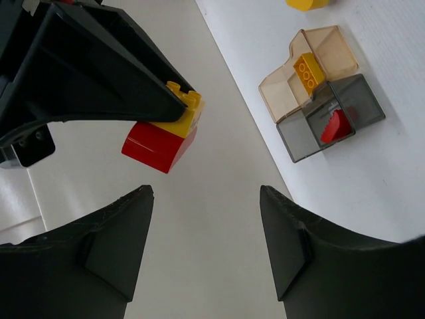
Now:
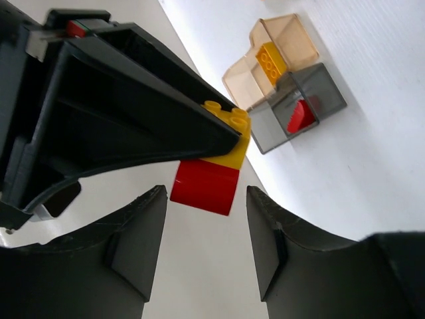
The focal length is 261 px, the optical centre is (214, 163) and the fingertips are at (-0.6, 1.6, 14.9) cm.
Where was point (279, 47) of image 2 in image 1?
[318, 57]
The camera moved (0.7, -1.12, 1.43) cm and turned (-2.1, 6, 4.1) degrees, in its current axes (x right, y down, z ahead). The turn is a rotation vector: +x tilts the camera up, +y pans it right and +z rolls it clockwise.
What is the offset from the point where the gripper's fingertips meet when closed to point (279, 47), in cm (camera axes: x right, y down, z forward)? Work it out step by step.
In image 1: (318, 57)
Lens distortion: small
Corrected for the turn = (318, 57) rotated by (2.1, -6, -4.1) degrees = (281, 43)
Shift in y = 43 − 47 = -4 px, too small to triangulate
Depth ≈ 33.5 cm
Right of the camera = (x − centre x) × depth ÷ focal length = (279 − 214) × 33.5 ÷ 261 = 8.3 cm
Down from the camera = (y − centre y) × depth ÷ focal length = (47 − 163) × 33.5 ÷ 261 = -14.9 cm
Offset = (right, down, depth) − fingertips = (8.3, -14.9, 33.5) − (-0.6, 1.6, 14.9) = (8.9, -16.5, 18.6) cm
Between the fingers? no
